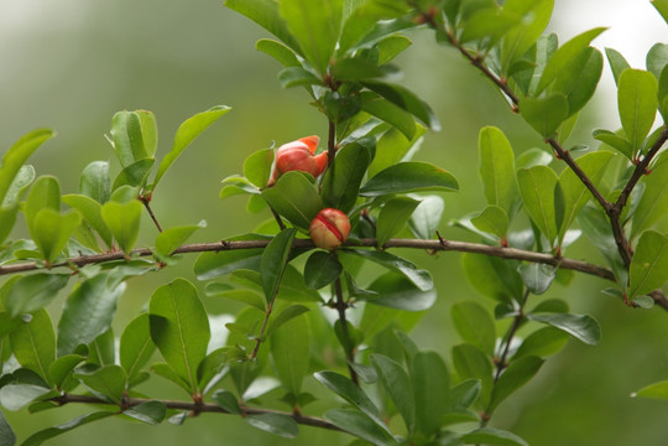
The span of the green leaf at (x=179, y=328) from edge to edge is 2.3 cm.
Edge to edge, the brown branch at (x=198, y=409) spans 0.4 cm.
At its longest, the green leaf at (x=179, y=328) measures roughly 4.4 cm.
